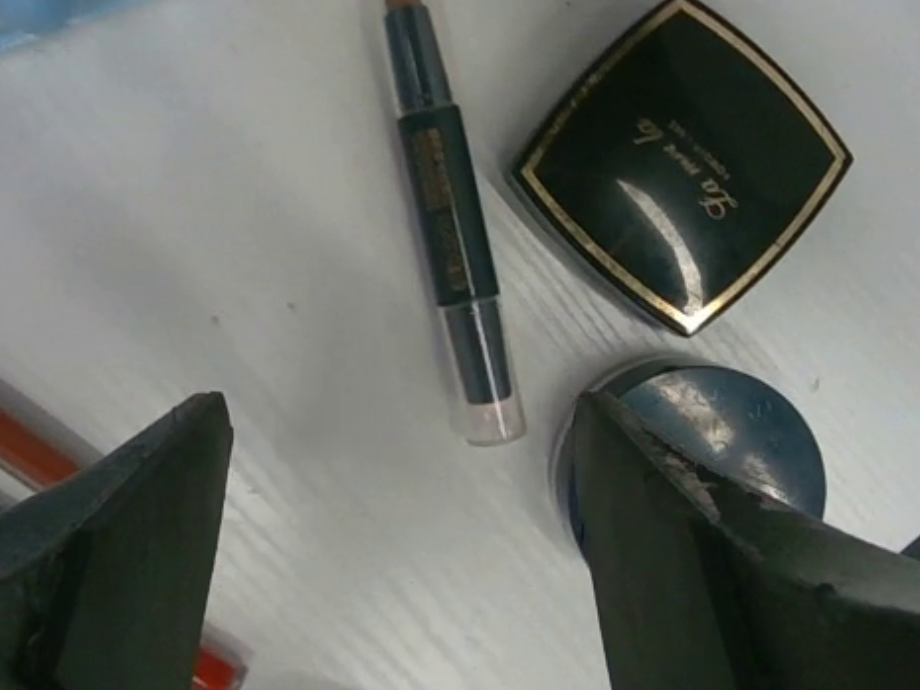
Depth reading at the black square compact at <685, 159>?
Around 207 mm.
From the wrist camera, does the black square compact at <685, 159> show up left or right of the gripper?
Right.
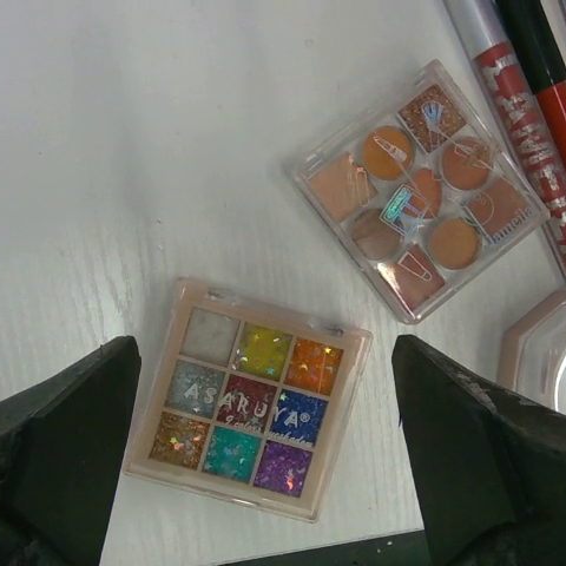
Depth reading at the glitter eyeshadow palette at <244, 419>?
Around 181 mm.
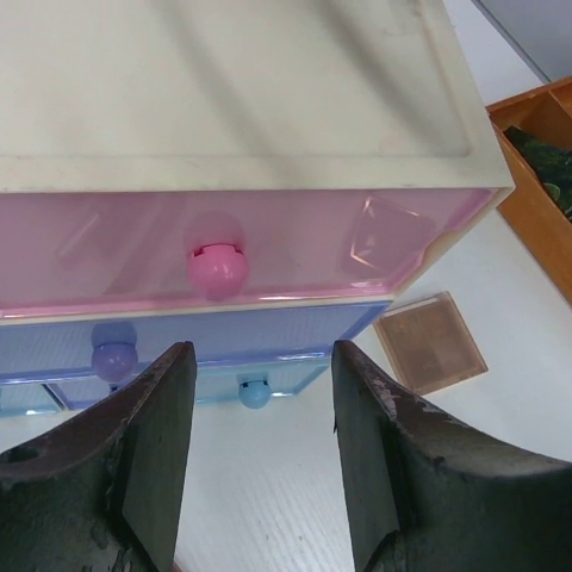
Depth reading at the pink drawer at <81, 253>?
Around 146 mm.
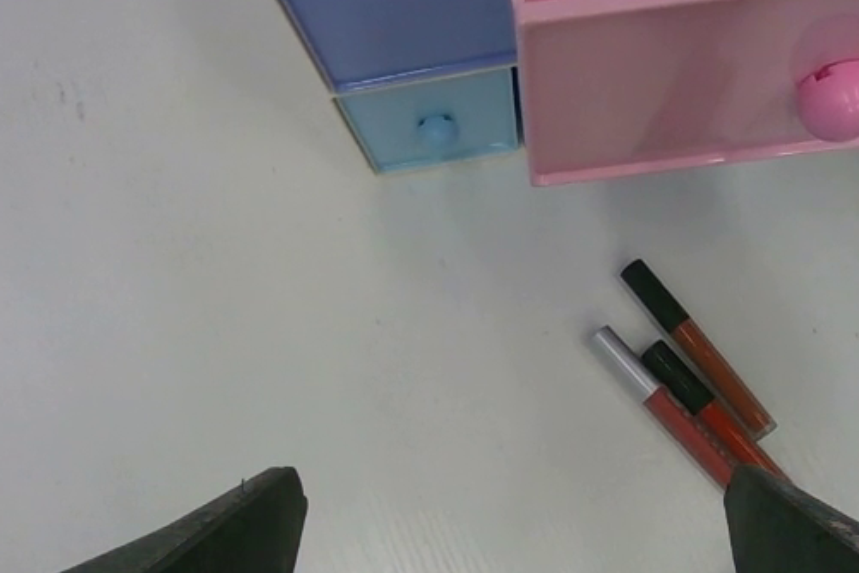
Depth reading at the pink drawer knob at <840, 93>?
Around 165 mm.
